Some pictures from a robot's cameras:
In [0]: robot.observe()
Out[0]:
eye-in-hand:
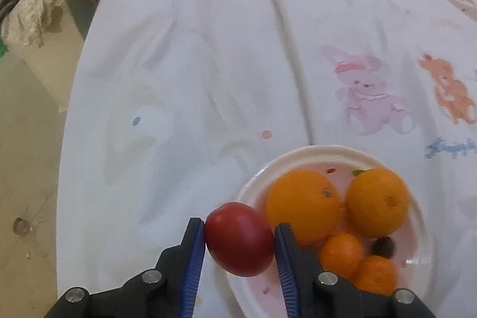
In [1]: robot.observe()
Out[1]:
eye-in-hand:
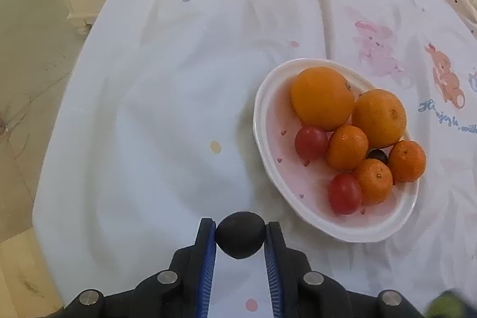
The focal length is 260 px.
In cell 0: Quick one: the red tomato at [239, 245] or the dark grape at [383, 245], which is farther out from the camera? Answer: The dark grape
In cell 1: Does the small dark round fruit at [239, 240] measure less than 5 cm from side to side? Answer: Yes
